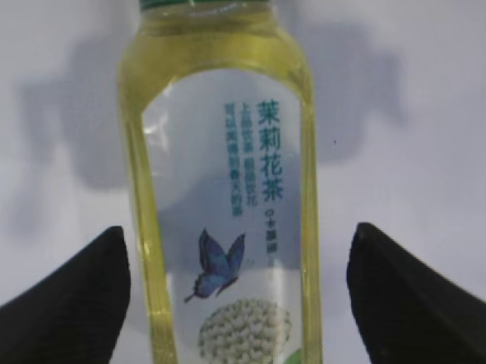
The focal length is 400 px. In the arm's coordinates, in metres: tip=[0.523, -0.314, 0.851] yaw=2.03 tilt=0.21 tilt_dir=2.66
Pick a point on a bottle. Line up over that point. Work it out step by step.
Bottle: at (223, 175)
Where the gripper would land: (238, 236)
Error right in the image ≈ -0.005 m
Error up in the image ≈ 0.021 m
Image right, in the arm's axes = (cos(yaw), sin(yaw)) = (cos(2.03), sin(2.03)) = (-0.443, 0.896)
Image up, in the arm's axes = (-sin(yaw), cos(yaw)) = (-0.896, -0.443)
Move = error right * image right + error up * image up = -0.005 * (-0.443, 0.896) + 0.021 * (-0.896, -0.443) = (-0.017, -0.014) m
Goal = tip + move = (0.523, -0.314) + (-0.017, -0.014) = (0.506, -0.328) m
Distance to move = sqrt((-0.017)^2 + (-0.014)^2) = 0.022 m
Lined up before the move (within 0.02 m)? 0.022 >= 0.02, so no
